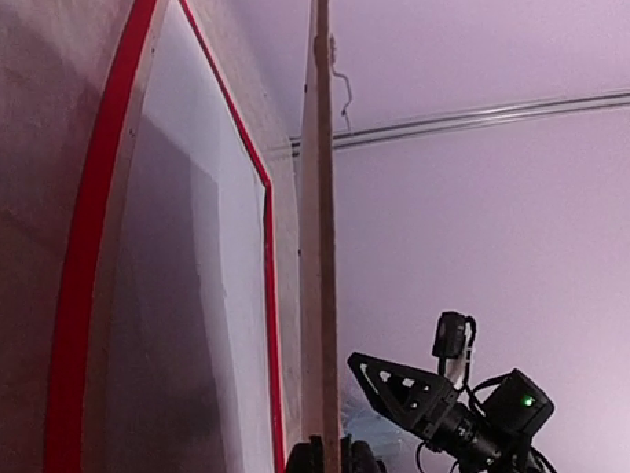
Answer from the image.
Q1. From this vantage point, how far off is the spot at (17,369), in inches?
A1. 6.5 in

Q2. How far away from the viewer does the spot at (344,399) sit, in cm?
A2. 84.1 cm

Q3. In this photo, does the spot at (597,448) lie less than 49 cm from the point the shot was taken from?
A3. no

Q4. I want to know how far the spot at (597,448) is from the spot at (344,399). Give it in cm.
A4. 50.6 cm

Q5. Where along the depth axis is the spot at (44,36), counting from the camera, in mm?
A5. 204 mm

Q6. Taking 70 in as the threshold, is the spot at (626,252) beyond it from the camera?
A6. no

